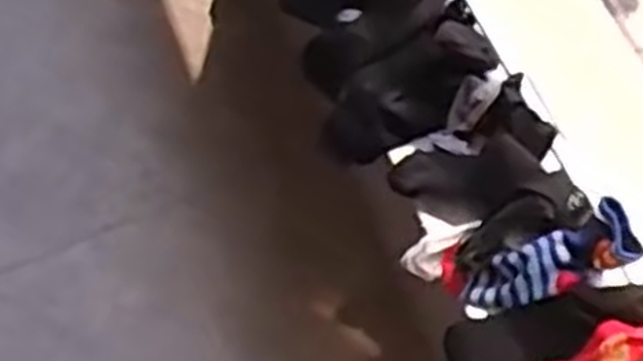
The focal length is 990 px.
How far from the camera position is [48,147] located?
5.768 feet

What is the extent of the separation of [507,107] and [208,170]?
80.2cm

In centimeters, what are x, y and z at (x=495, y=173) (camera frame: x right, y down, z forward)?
(18.9, -0.8, 106.8)

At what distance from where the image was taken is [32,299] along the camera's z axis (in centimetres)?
163.0

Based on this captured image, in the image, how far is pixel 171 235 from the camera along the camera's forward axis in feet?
5.572

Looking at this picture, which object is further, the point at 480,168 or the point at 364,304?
the point at 364,304

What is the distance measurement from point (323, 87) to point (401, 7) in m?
0.137

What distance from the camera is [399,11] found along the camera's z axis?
3.865 feet

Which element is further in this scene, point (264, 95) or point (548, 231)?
point (264, 95)

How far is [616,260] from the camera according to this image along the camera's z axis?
941 mm

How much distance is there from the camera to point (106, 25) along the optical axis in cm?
186.8

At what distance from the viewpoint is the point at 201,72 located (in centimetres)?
180.5

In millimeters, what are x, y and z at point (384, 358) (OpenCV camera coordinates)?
(92, 264, 1458)

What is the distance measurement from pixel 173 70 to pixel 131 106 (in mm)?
98

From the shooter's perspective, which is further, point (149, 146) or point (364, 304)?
point (149, 146)

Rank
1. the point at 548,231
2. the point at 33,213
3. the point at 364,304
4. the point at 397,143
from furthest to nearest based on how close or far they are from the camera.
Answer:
1. the point at 33,213
2. the point at 364,304
3. the point at 397,143
4. the point at 548,231

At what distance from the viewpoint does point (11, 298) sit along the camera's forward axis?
164.8cm

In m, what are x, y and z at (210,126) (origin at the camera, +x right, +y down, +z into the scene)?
(-0.193, -0.094, 1.778)

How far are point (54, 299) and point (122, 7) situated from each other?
0.574 m

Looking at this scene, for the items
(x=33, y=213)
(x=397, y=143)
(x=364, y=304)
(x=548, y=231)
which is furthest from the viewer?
(x=33, y=213)

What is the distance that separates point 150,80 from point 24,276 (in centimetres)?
40.3

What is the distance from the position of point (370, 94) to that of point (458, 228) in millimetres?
198

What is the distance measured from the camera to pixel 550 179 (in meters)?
1.017
